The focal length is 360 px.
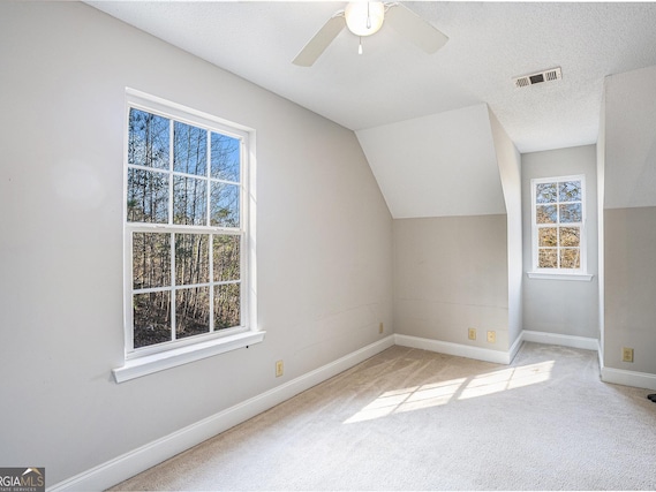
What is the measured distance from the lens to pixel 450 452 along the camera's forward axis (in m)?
2.16

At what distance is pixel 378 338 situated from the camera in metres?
4.24

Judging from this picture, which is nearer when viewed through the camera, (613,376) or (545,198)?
(613,376)

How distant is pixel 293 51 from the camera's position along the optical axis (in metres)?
2.31

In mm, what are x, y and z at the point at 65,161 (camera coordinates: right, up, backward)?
(-1314, 422, -1827)

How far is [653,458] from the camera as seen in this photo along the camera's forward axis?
6.66 ft

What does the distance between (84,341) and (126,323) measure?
23 cm

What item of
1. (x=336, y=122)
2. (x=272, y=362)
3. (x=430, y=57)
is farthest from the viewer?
(x=336, y=122)

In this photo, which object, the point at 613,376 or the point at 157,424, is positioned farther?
the point at 613,376

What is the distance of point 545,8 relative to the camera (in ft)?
6.14

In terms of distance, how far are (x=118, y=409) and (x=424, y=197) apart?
11.4 feet

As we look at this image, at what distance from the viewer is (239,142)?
2.76 m

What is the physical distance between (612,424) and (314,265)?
253 cm

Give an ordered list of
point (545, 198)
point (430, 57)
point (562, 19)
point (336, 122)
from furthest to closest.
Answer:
point (545, 198) > point (336, 122) > point (430, 57) > point (562, 19)

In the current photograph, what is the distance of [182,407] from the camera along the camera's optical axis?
2266 mm

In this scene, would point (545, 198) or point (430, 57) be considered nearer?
point (430, 57)

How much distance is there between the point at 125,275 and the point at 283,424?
1.46 meters

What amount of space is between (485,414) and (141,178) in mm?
2904

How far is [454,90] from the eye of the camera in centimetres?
286

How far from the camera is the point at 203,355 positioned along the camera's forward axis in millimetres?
2364

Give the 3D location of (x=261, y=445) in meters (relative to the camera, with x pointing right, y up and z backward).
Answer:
(-0.42, -1.27, -2.28)

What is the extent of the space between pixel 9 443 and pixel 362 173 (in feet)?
11.4

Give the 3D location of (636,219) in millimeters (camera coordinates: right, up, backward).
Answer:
(2589, 222, -2883)
